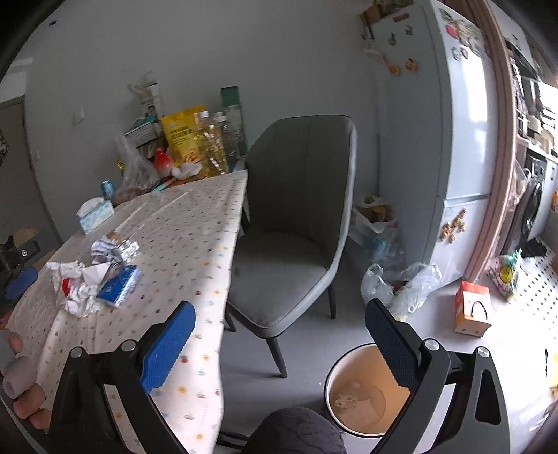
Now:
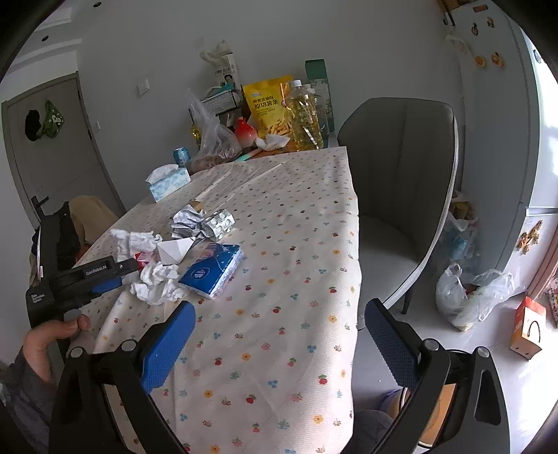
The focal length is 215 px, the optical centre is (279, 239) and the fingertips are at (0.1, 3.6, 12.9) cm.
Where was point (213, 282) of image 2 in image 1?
[117, 294]
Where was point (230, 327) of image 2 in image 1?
[128, 326]
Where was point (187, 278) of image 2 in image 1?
[101, 294]
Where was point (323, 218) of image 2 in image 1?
[204, 237]
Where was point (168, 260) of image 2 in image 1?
[90, 282]
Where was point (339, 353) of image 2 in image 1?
[201, 340]
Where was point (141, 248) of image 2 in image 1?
[70, 275]
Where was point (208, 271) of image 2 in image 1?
[114, 287]
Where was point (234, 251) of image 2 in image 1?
[132, 270]
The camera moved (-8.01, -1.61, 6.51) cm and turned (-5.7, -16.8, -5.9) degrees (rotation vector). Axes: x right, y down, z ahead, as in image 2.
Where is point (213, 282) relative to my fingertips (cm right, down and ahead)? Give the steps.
Match in image 1: (117, 294)
Lens distortion: too large to triangulate
Estimated depth ≈ 21.9 cm
Right of the camera ≈ -7.0 cm
Down from the camera ≈ 4.6 cm
From the fingertips = (right, down, depth) − fingertips = (-7.0, 4.6, 21.9) − (0.1, 3.6, 12.9) = (-7.1, 1.0, 9.0) cm
Between the fingers? no
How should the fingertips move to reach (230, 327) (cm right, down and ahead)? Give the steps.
Match in image 1: (128, 326)
Lens distortion: too large to triangulate
Estimated depth ≈ 19.0 cm
Right of the camera ≈ -4.7 cm
Down from the camera ≈ 8.4 cm
From the fingertips = (right, down, depth) − fingertips = (-4.7, 8.4, 19.0) − (0.1, 3.6, 12.9) = (-4.8, 4.8, 6.1) cm
Between the fingers? no
